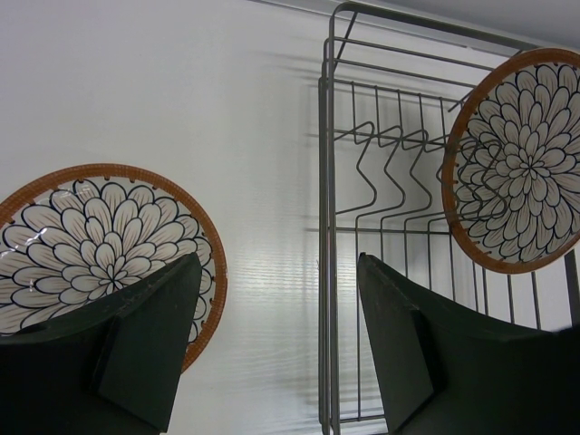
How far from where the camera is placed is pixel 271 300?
0.364 m

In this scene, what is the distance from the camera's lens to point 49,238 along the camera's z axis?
310mm

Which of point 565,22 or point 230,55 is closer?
point 230,55

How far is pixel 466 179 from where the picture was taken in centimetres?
33.1

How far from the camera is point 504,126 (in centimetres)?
33.2

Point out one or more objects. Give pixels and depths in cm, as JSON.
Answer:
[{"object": "rack", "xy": [331, 227], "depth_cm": 35.8}]

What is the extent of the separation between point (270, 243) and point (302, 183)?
7.6 centimetres

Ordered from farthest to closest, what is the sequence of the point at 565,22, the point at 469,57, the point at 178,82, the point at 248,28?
the point at 565,22 > the point at 469,57 > the point at 248,28 > the point at 178,82

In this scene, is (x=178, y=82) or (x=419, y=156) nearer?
(x=178, y=82)

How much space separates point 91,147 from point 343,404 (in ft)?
1.189

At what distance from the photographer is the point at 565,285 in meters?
0.476

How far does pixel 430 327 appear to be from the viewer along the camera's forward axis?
0.244ft

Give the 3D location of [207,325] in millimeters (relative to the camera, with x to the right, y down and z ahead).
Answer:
(-77, 98, 320)

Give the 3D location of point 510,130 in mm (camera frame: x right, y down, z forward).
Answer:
(206, -82, 333)

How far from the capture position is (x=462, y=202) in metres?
0.332

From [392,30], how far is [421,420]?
495 mm

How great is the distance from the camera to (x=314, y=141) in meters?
0.407

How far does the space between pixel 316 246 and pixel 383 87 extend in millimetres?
221
